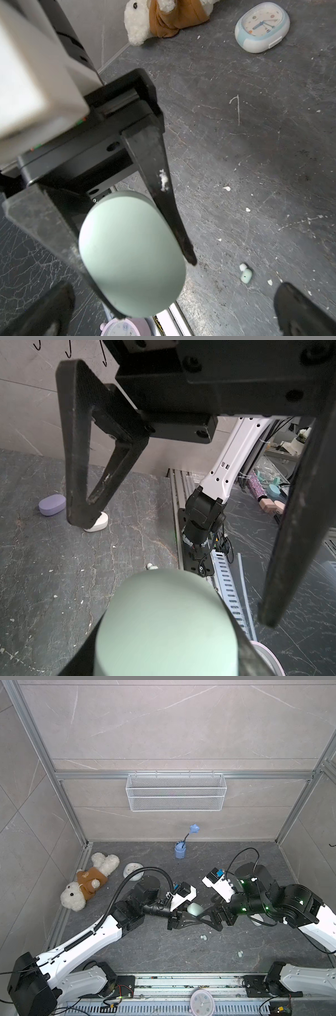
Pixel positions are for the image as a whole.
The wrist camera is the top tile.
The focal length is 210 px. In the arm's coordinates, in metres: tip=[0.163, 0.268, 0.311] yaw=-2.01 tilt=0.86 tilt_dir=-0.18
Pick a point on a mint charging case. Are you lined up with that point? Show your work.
Mint charging case: at (131, 253)
Where the gripper would land if it went straight down: (177, 289)
Offset right in the picture: about -0.018 m
Offset up in the picture: about 0.016 m
Picture right, in the arm's axes = (cos(yaw), sin(yaw)) = (cos(-2.01), sin(-2.01)) = (-0.425, -0.905)
Picture up, in the arm's axes = (-sin(yaw), cos(yaw)) = (0.905, -0.425)
Move = offset right * picture right + offset up * picture up = -0.018 * (-0.425, -0.905) + 0.016 * (0.905, -0.425) = (0.022, 0.009) m
New position = tip + move = (0.163, 0.268) + (0.022, 0.009) = (0.185, 0.277) m
Distance to move = sqrt(0.022^2 + 0.009^2) = 0.024 m
Lined up (within 0.02 m)? 0.024 >= 0.02, so no
